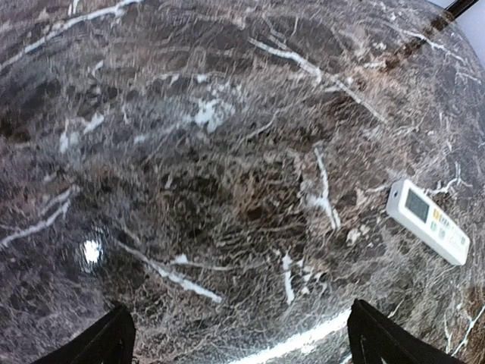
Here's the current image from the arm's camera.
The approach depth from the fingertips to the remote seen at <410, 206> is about 0.118 meters.
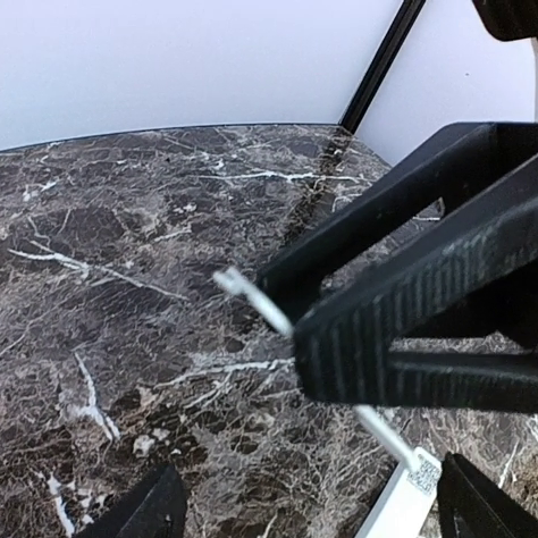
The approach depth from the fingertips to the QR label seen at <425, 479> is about 0.111 meters.
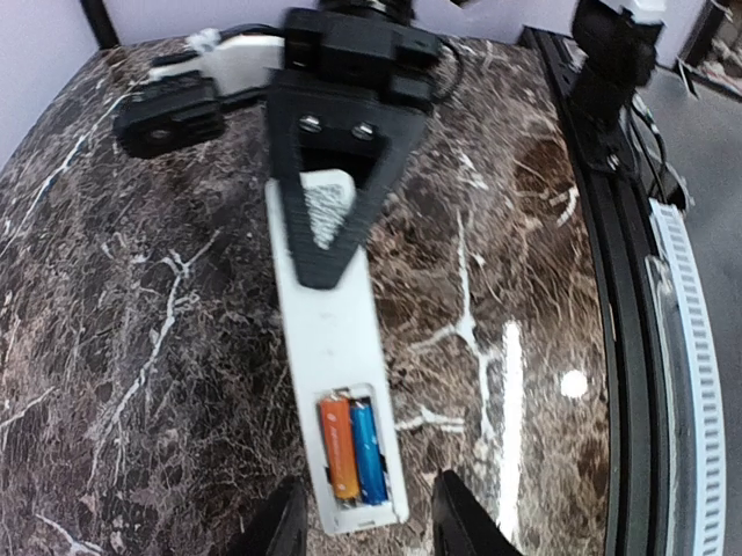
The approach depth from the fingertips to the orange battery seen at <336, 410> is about 0.047 meters.
